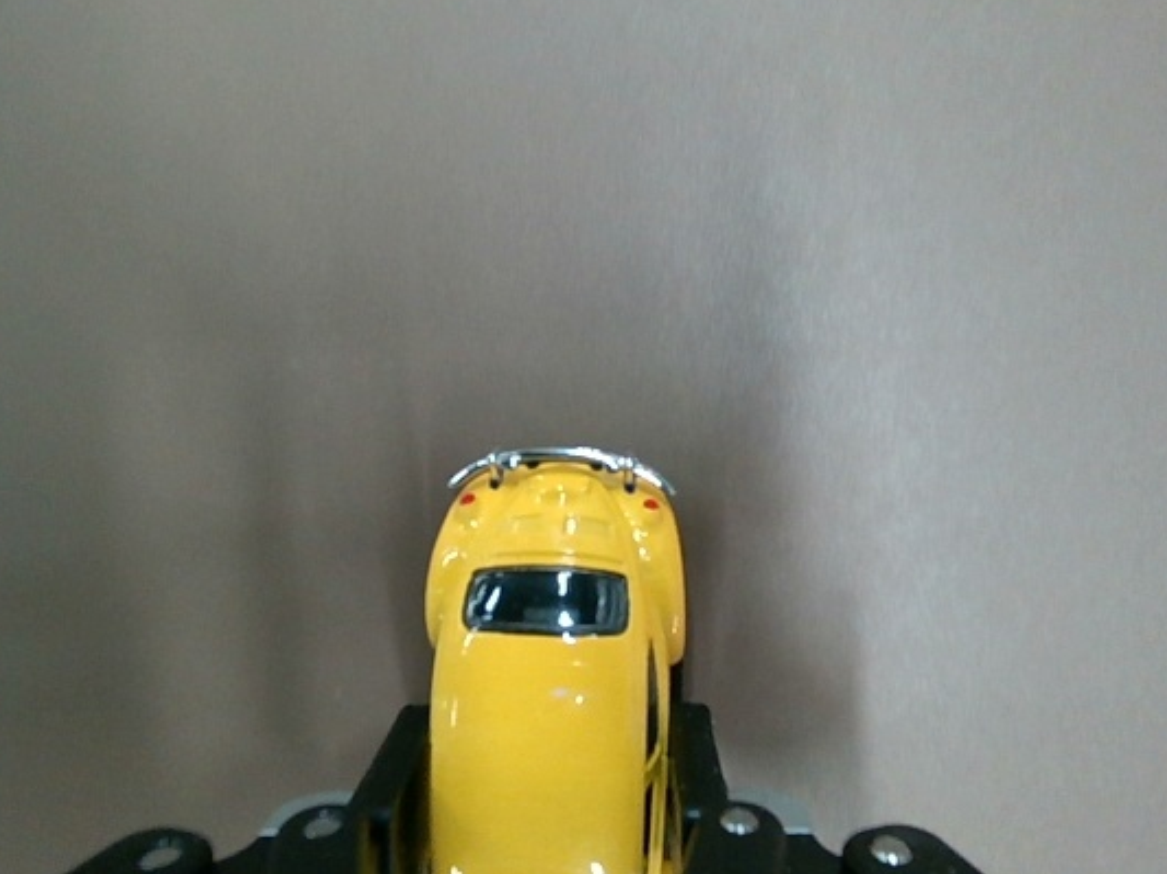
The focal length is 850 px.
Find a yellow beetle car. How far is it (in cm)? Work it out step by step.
Location: (557, 579)
Opposite edges: (431, 695), (668, 697)
Apparent size = √((668 − 431)² + (697 − 695)²) = 237 px
Actual size ≈ 3.7 cm
Distance from the camera = focal length × actual size / apparent size = 850 × 3.7 / 237 = 13.3 cm
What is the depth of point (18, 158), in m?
0.159
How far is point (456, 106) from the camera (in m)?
0.151
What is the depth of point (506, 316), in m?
0.153
